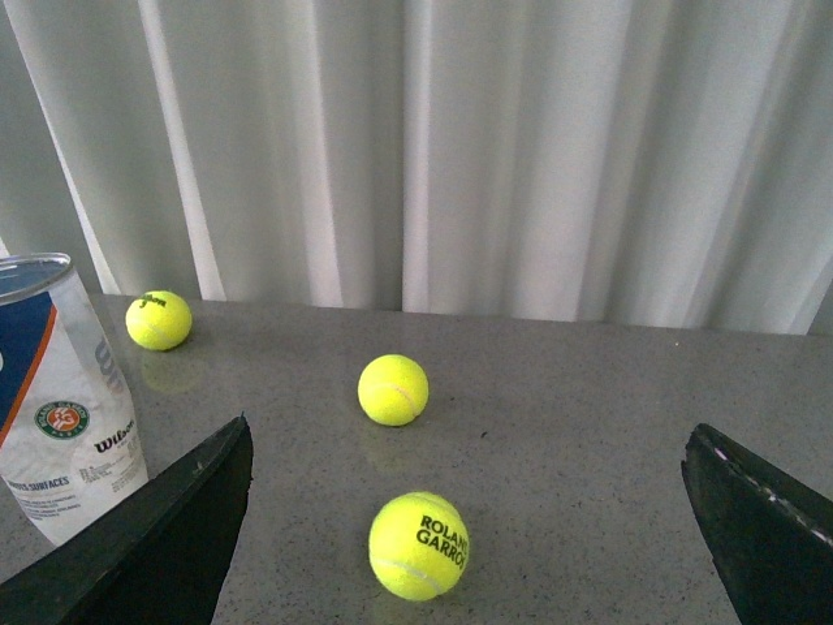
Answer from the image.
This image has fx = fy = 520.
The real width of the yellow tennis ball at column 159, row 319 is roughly 69 mm.
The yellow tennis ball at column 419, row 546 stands 65 mm high.
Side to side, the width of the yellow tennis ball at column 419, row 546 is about 66 mm.
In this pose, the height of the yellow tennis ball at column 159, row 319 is 66 mm.
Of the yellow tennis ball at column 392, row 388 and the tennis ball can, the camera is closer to the tennis ball can.
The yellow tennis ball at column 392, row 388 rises 64 mm from the tabletop.
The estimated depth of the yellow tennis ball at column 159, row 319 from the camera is 577 mm.
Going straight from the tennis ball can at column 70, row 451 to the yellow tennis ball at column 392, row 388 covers 251 mm.
